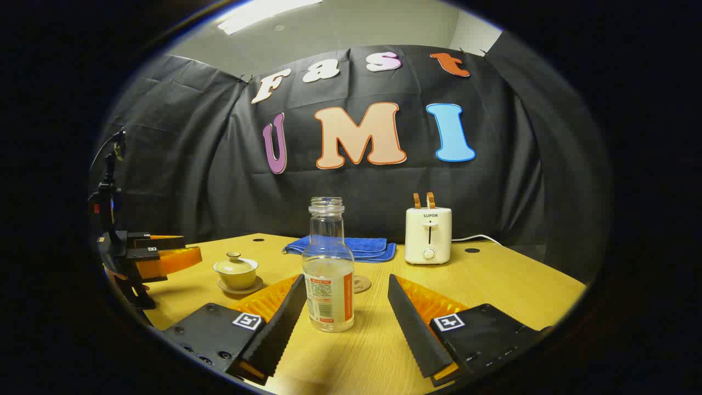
* **point (274, 266) camera range (cm):** 41
* **measured depth of point (236, 118) (cm):** 91
* **distance from camera to point (278, 140) (cm):** 79
* **point (296, 264) vs point (428, 116) nearer:** point (296, 264)
* **point (493, 230) depth (cm):** 51
